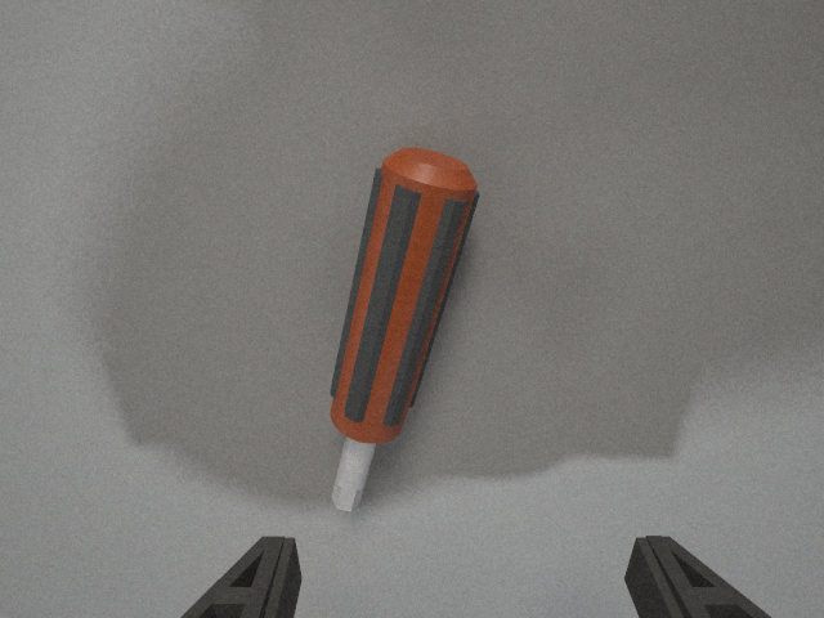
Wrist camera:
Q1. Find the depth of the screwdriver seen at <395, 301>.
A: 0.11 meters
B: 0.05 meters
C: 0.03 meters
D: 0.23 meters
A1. A

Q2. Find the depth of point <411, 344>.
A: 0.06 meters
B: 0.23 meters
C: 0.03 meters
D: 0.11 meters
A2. D

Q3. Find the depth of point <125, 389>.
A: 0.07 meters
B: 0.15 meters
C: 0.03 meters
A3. B

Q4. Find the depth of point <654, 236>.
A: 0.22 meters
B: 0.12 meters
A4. B

